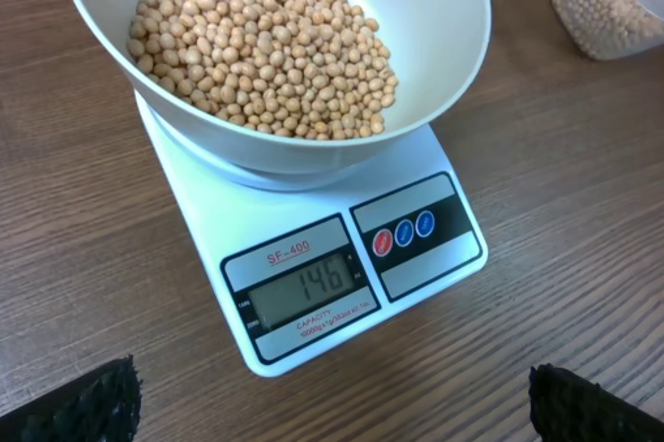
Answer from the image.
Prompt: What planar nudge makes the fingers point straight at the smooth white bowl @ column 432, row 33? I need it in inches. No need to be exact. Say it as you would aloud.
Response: Right by two inches, then up by three inches

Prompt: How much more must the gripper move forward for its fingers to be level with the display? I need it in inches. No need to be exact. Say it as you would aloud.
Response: Four inches

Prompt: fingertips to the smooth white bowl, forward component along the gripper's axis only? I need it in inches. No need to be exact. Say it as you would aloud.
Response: Seven inches

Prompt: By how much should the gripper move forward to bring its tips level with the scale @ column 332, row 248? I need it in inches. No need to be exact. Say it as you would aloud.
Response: Five inches

